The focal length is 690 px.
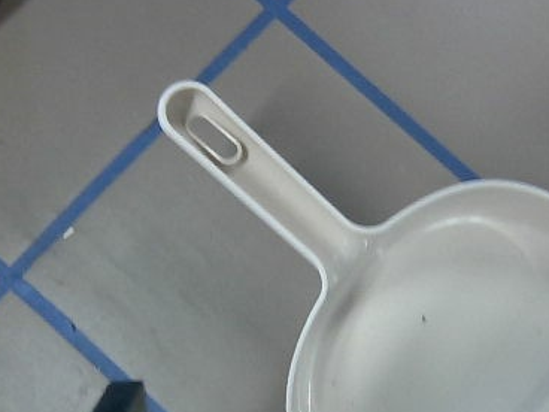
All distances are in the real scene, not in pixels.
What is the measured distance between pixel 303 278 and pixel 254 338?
0.154 ft

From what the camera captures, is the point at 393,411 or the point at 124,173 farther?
the point at 124,173

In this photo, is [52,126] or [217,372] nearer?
[217,372]

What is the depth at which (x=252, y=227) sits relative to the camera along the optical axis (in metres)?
0.429

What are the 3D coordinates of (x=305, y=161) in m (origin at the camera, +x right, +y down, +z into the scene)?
(0.019, -0.028, 0.439)

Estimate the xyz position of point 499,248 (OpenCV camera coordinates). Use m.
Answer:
(0.135, 0.026, 0.410)

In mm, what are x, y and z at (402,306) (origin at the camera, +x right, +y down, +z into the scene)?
(76, 60, 409)

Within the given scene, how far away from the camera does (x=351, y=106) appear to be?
44.7cm

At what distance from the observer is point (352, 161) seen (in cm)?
43.9

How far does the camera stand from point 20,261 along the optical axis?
0.424 meters

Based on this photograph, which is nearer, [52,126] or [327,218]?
[327,218]

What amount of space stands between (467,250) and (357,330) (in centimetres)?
8.2

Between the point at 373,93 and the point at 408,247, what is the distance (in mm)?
105

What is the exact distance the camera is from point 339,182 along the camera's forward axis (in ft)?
1.432

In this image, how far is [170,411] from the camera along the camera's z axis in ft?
1.337

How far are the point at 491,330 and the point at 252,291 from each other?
5.71 inches

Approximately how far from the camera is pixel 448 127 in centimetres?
44.3

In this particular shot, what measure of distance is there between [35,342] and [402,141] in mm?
258

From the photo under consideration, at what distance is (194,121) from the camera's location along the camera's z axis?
1.452ft

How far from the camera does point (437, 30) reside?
456mm

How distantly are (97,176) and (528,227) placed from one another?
0.869ft
